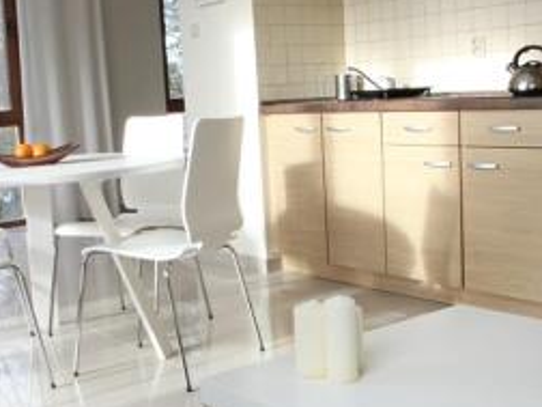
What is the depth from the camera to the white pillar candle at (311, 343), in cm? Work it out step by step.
Edge pixels: (307, 300), (311, 378)
True size across the view ≈ 15.2 cm
Size in the image = √((311 - 307)² + (378 - 300)²) = 78 px
Focal length ≈ 940 px
Distance = focal length · true size / size in the image = 940 · 15.2 / 78 = 183.2 cm
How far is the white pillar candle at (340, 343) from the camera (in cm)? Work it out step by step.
Edge pixels: (342, 294), (342, 382)
True size across the view ≈ 16.7 cm
Size in the image = 382 - 294 = 88 px
Distance = focal length · true size / size in the image = 940 · 16.7 / 88 = 178.4 cm
